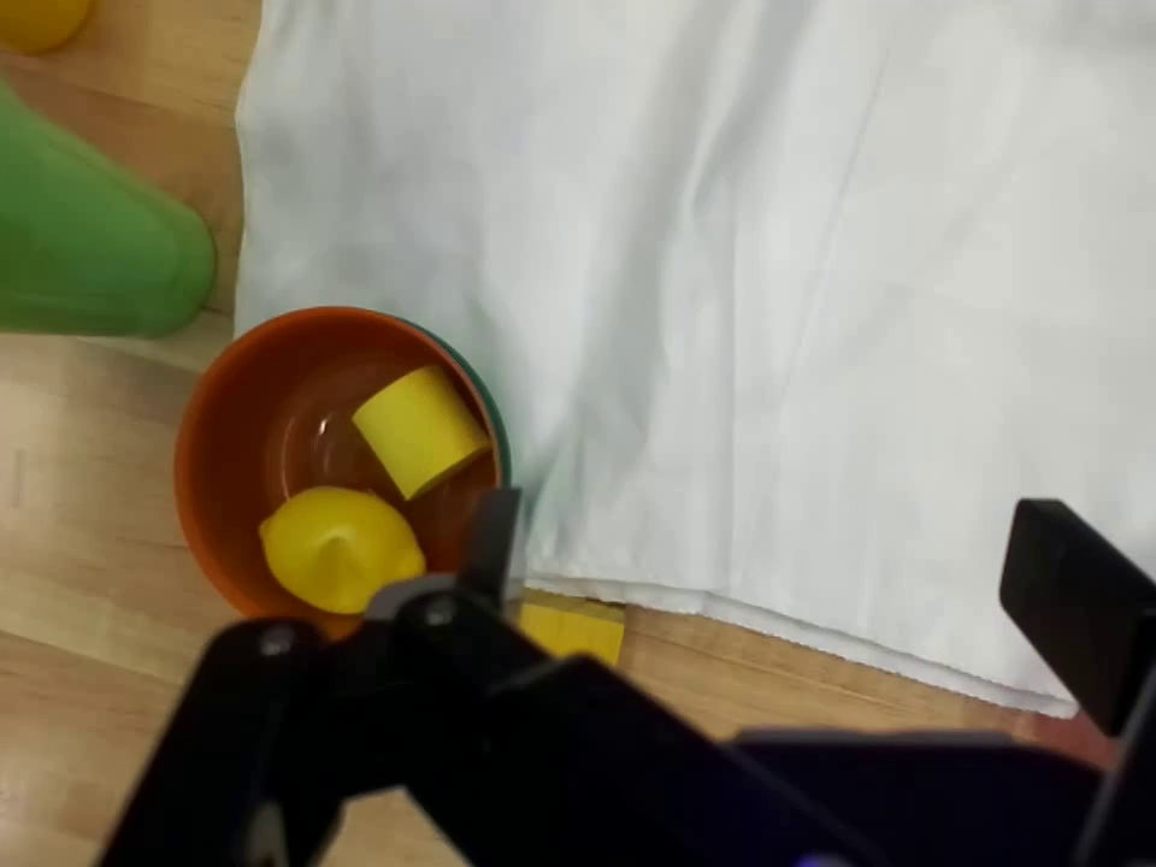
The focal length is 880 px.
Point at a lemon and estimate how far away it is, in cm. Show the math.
Position in the image: (336, 552)
Edges: (280, 583), (395, 511)
Span in pixels = sqrt((395 - 280)^2 + (583 - 511)^2) = 136 px
Real span ≈ 4.7 cm
Distance = focal length * real span / span in pixels = 880 * 4.7 / 136 = 30.4 cm
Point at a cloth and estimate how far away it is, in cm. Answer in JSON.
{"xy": [859, 324], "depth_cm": 36.7}
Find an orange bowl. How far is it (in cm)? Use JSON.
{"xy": [235, 435], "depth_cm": 32.9}
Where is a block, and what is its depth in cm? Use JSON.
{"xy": [574, 626], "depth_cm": 32.2}
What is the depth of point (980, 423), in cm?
36.3
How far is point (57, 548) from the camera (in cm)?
38.3
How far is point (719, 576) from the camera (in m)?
0.330
